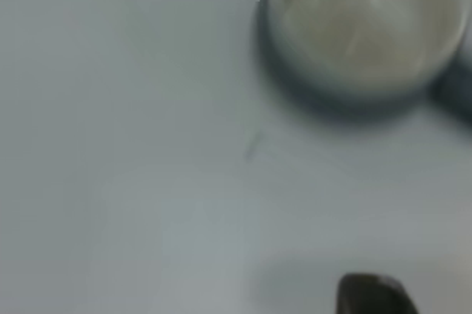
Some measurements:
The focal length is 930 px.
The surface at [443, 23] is 3.3 inches above the table.
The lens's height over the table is 17.8 inches.
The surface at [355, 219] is 0.0 inches above the table.
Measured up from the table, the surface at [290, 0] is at 3.2 inches.
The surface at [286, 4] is 3.3 inches above the table.
